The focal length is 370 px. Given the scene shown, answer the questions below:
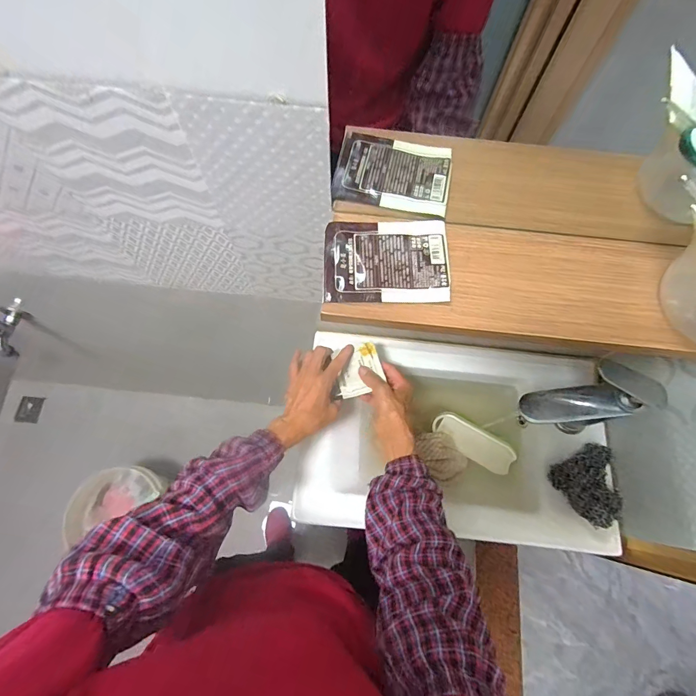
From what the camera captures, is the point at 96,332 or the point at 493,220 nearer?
the point at 493,220

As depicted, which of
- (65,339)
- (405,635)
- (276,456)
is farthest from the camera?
(65,339)

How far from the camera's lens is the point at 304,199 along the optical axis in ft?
1.152

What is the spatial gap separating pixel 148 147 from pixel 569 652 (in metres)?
1.540

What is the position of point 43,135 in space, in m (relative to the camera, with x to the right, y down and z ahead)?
(-0.255, -0.178, 0.307)

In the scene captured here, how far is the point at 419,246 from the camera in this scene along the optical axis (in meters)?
0.322

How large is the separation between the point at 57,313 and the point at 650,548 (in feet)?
5.521

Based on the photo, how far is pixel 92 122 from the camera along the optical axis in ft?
0.952

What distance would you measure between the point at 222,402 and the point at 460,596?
1457 mm

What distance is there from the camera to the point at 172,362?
1557 mm

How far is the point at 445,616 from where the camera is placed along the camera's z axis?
32.4cm

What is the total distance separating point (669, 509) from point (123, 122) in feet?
2.400

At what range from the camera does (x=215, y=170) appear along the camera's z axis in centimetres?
32.8

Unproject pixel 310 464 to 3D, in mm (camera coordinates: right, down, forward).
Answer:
(-59, 181, 572)

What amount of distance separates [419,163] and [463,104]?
29.4 cm

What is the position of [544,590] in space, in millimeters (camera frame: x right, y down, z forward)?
(607, 750, 1134)

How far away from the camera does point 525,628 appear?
110.3cm

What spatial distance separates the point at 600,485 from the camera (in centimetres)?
53.5

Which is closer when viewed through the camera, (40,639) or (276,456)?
(40,639)

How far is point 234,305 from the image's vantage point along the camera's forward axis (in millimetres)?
1602

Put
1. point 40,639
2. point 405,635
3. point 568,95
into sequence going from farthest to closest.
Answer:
point 568,95, point 405,635, point 40,639

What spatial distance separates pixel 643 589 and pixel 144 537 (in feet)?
4.772

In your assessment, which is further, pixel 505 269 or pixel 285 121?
pixel 505 269
